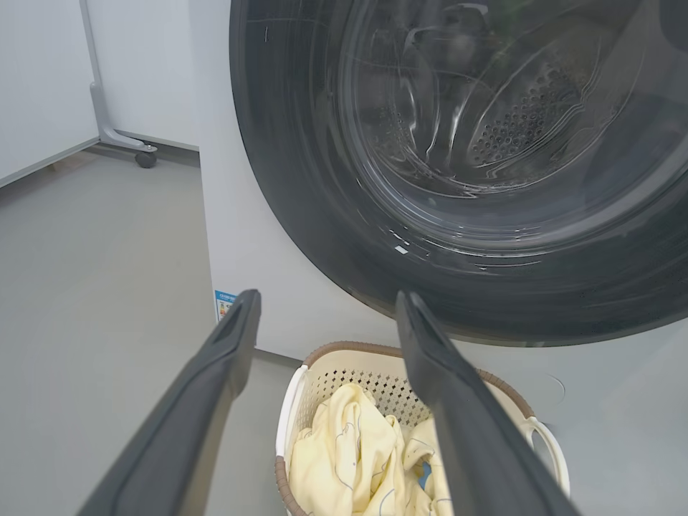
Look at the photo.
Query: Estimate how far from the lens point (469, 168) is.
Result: 15.1 inches.
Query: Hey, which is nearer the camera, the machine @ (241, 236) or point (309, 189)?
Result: Point (309, 189).
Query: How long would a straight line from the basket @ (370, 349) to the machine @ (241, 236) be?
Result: 8.6 inches.
